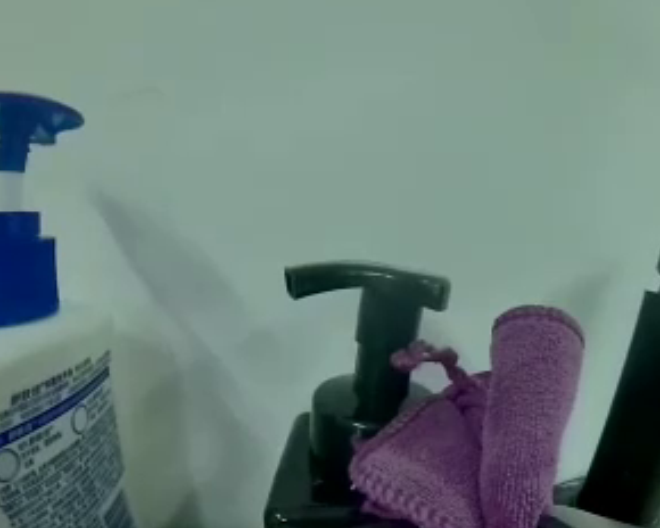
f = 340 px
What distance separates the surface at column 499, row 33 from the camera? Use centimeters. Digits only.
14.5
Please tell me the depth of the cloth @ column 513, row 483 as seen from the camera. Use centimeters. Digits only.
6.3
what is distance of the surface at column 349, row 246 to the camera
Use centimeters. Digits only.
14.9
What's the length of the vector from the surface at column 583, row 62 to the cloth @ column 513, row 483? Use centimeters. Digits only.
21.8
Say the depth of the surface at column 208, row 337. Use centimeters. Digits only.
14.4
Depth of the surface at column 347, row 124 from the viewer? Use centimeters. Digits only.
14.3
